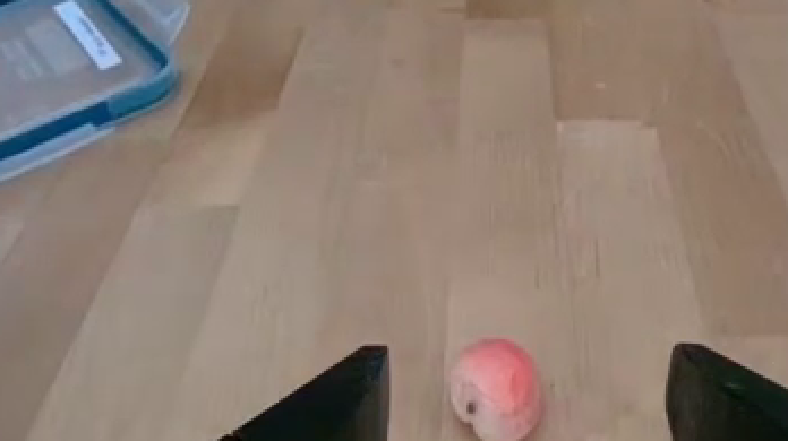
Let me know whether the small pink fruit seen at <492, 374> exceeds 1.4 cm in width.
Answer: yes
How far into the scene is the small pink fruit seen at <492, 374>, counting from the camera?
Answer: 22.6 cm
